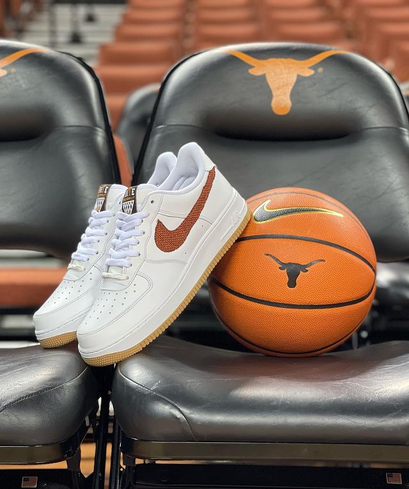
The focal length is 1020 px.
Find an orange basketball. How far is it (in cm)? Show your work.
Pixel: (296, 275)
Edges: (252, 349), (338, 202)
Span in pixels = sqrt((338 - 252)^2 + (349 - 202)^2) = 170 px
Physical span: about 23.2 cm
Depth = focal length * physical span / span in pixels = 1020 * 23.2 / 170 = 139.2 cm
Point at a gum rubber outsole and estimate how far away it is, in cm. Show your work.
Pixel: (177, 312)
Edges: (92, 365), (250, 217)
Span in pixels = sqrt((250 - 92)^2 + (365 - 217)^2) = 216 px
Physical span: about 28.4 cm
Depth = focal length * physical span / span in pixels = 1020 * 28.4 / 216 = 134.1 cm
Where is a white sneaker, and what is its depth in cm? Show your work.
Pixel: (162, 256)
Edges: (94, 365), (215, 167)
Span in pixels = sqrt((215 - 94)^2 + (365 - 167)^2) = 232 px
Physical span: about 31.5 cm
Depth = focal length * physical span / span in pixels = 1020 * 31.5 / 232 = 138.5 cm
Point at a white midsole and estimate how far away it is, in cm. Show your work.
Pixel: (186, 277)
Edges: (94, 357), (246, 204)
Span in pixels = sqrt((246 - 94)^2 + (357 - 204)^2) = 216 px
Physical span: about 29.6 cm
Depth = focal length * physical span / span in pixels = 1020 * 29.6 / 216 = 139.8 cm
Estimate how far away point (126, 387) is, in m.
1.24
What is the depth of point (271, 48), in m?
1.79
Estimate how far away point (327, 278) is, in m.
1.38
